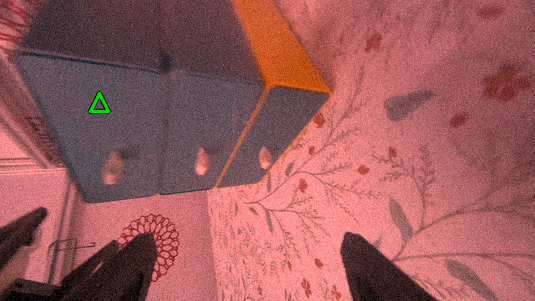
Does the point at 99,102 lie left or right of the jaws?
left
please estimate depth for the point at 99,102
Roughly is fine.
124 mm
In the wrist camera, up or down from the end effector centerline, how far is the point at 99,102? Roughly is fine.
46 mm up
